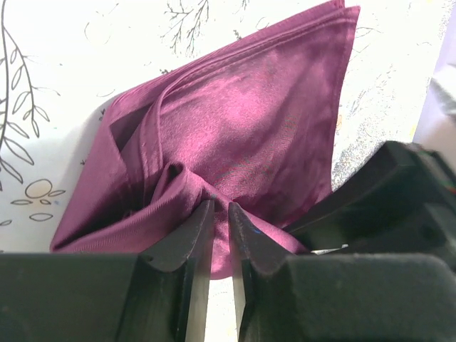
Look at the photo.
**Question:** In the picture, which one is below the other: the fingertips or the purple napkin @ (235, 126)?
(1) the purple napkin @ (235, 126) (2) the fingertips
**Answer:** (2)

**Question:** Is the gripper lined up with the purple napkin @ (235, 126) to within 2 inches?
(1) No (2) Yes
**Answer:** (2)

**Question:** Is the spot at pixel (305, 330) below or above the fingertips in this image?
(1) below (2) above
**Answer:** (1)

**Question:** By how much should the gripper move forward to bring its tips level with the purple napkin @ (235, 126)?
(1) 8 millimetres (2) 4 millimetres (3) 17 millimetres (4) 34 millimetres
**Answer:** (4)

